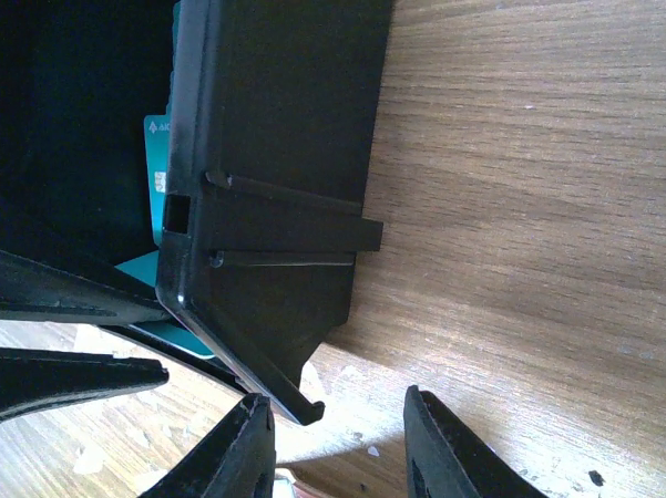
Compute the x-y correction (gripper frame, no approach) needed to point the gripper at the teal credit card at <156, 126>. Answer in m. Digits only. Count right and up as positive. [-0.075, 0.045]
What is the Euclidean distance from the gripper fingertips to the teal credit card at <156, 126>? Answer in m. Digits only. 0.145
